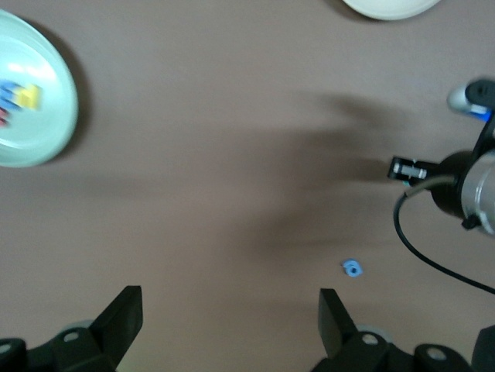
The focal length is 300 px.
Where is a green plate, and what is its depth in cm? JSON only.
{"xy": [39, 96], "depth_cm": 41.3}
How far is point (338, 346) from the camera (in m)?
0.115
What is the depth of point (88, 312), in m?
0.530
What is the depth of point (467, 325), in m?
0.571
